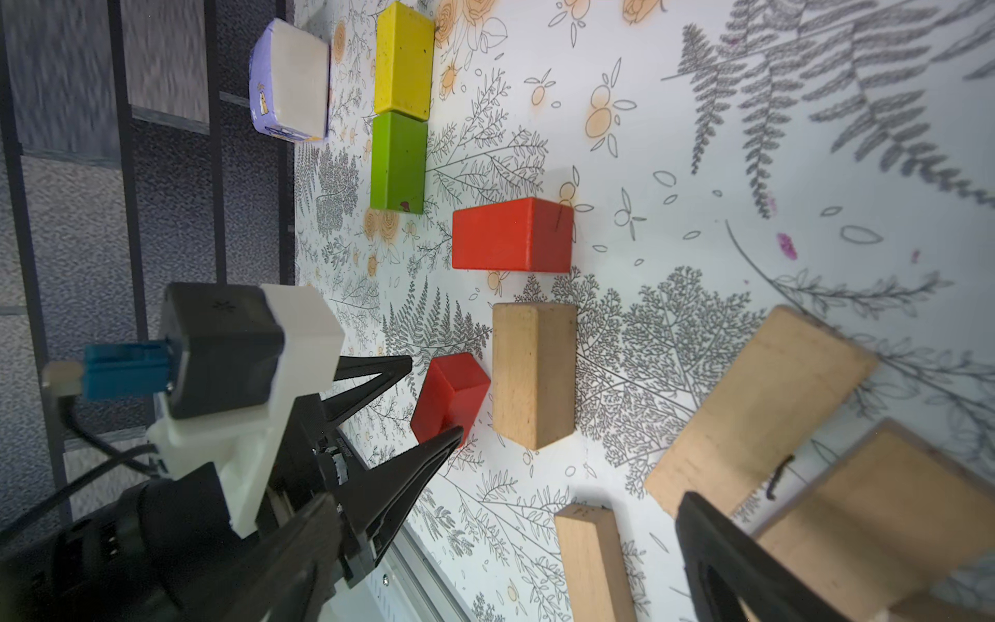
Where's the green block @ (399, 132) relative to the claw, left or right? left
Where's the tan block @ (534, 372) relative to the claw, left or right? right
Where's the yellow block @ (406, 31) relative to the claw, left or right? left
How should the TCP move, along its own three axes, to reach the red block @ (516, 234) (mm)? right by 5 mm, then up by 48 mm, then forward by 89 mm
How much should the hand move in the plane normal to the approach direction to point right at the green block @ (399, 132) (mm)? left by 75 mm, then up by 85 mm
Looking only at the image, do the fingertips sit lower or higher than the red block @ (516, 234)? lower
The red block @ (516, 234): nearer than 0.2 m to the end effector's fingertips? yes
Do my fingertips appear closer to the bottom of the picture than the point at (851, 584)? no
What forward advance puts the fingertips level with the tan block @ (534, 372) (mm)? 61 mm
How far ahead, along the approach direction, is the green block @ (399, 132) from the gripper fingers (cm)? 21 cm
